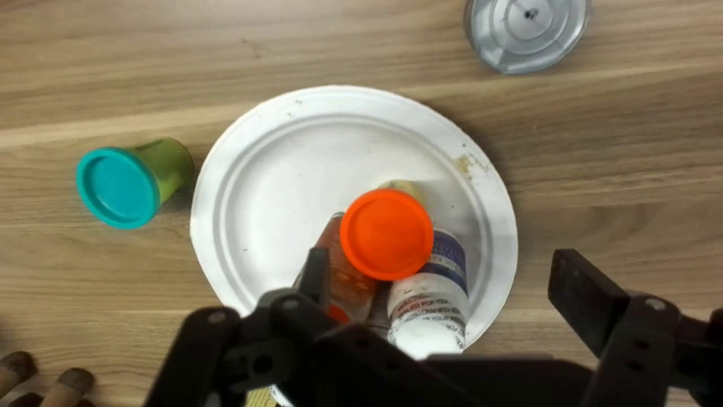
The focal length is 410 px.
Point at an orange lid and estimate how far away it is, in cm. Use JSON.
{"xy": [387, 234], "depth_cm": 22.4}
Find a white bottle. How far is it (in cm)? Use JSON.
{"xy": [429, 311], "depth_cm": 20.4}
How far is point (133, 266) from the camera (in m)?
0.342
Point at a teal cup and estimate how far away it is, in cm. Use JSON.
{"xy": [119, 188], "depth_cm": 25.1}
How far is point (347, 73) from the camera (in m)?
0.248
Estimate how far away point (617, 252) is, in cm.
26.3
